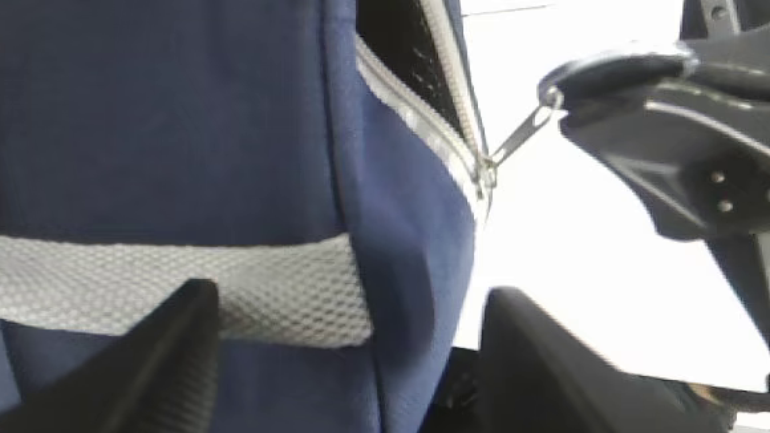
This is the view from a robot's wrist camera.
(1) Tell me whether the grey handle near (x=121, y=283) sits left of the fingers. (yes/no)
Solution: yes
(2) how far do the fingers have to go forward to get to the grey handle near (x=121, y=283)
Give it in centimeters.
Solution: 0.9
(3) In the gripper's frame of reference, is the grey handle near (x=121, y=283) up or down from the jaws' axis, and how much, in centimeters? Positive means down.
Solution: -1.3
